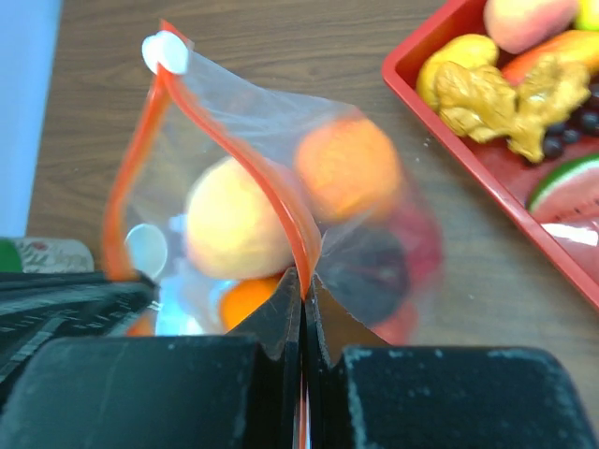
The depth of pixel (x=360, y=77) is 0.462 meters.
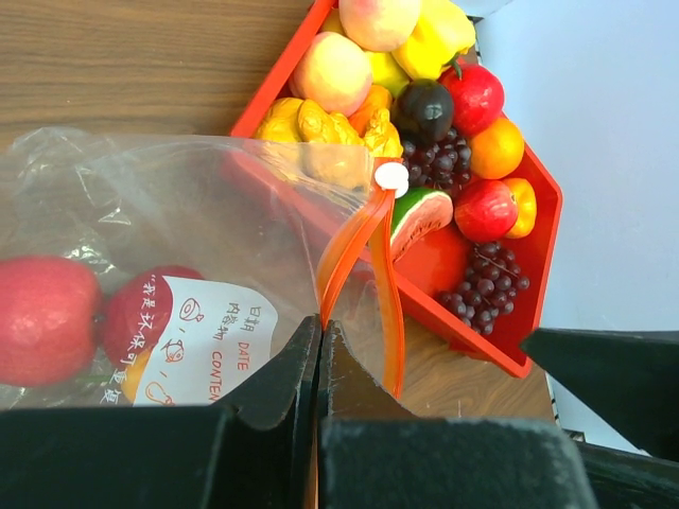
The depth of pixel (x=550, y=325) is 0.722 meters.
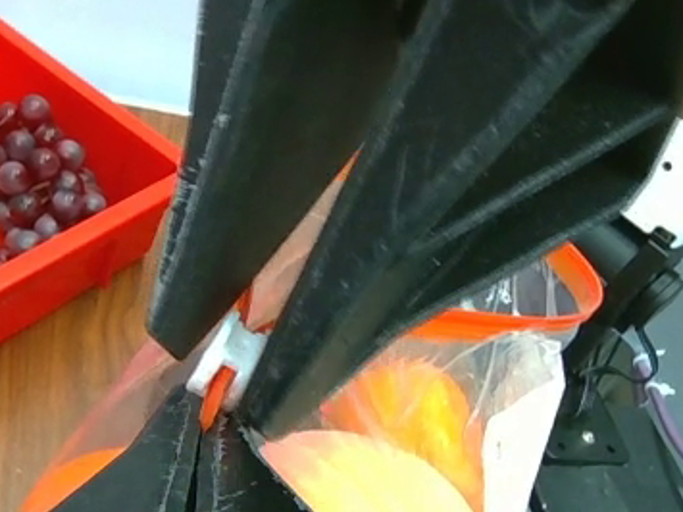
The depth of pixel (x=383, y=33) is 0.126 meters.
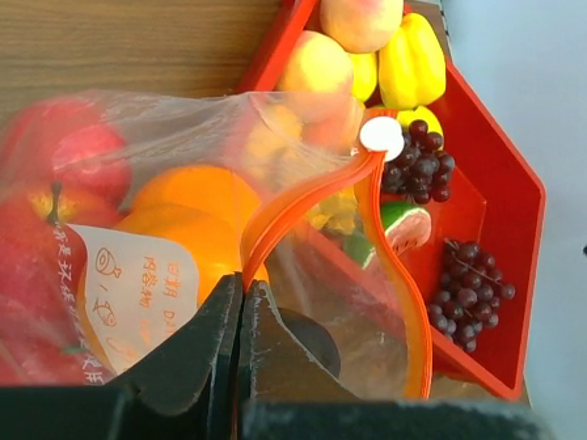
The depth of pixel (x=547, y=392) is 0.788 meters.
